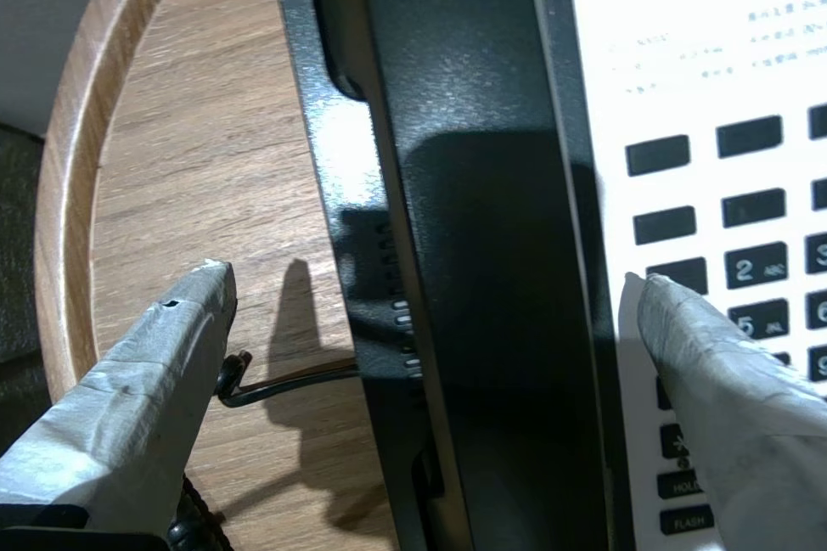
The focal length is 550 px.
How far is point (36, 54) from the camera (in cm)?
52.3
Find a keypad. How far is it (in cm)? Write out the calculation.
Position in the image: (756, 265)
Endpoints: (726, 271), (786, 259)
Apparent span = √((786 - 726)² + (271 - 259)²) = 61 px
Actual span ≈ 1.6 cm
Depth = focal length · actual span / apparent span = 550 · 1.6 / 61 = 14.4 cm
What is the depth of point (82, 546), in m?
0.066
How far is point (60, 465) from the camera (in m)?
0.077
